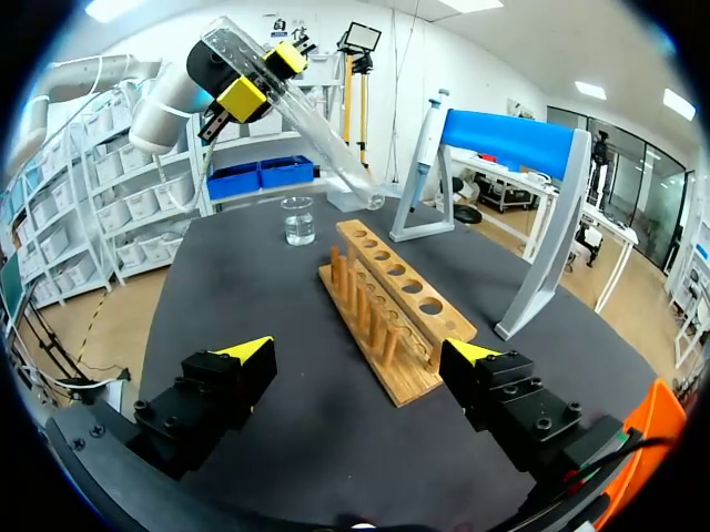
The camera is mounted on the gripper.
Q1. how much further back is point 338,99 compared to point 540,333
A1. approximately 142.9 centimetres

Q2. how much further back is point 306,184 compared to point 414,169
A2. approximately 135.1 centimetres

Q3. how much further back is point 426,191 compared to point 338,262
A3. approximately 260.0 centimetres

